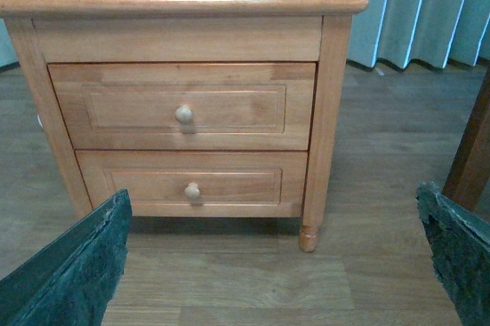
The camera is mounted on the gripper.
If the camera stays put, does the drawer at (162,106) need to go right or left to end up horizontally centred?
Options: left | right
right

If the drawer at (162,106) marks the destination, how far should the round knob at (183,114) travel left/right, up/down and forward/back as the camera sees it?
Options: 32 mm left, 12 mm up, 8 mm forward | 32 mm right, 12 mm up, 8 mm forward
32 mm left, 12 mm up, 8 mm forward

